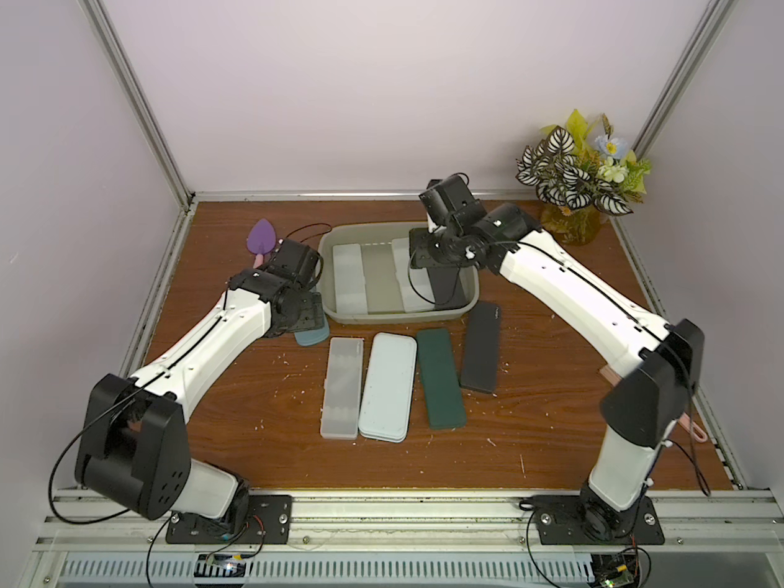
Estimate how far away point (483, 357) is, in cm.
93.9
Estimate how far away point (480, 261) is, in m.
0.570
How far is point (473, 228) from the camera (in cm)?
56.6
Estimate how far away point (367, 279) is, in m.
1.057
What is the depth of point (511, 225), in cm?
56.5
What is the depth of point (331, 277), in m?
1.039
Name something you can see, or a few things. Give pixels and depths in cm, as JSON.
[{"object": "pale blue white pencil case", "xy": [391, 372], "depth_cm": 88.8}, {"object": "dark green pencil case", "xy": [438, 364], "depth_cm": 90.2}]
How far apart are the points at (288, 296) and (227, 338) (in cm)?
11.4
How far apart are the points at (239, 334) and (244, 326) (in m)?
0.011
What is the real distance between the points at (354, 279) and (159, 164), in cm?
58.0
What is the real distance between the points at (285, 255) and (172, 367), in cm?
25.3
